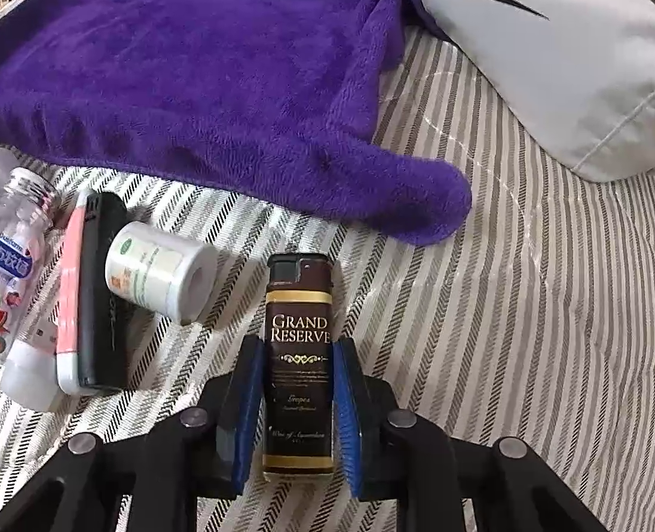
3D dist the spot at 110,399 to the spot at 427,170 - 13.9 centimeters
the spot at 110,399 camera range - 11.1 centimeters
distance between the spot at 231,71 and the spot at 198,467 - 19.1 centimeters
depth of the spot at 455,206 - 12.5 centimeters
the spot at 367,522-the spot at 198,467 closer to camera - the spot at 198,467
the spot at 231,71 z distance from camera - 17.9 centimeters
camera range to the spot at 262,233 - 14.5 centimeters
camera-to-spot at 427,170 distance - 11.9 centimeters
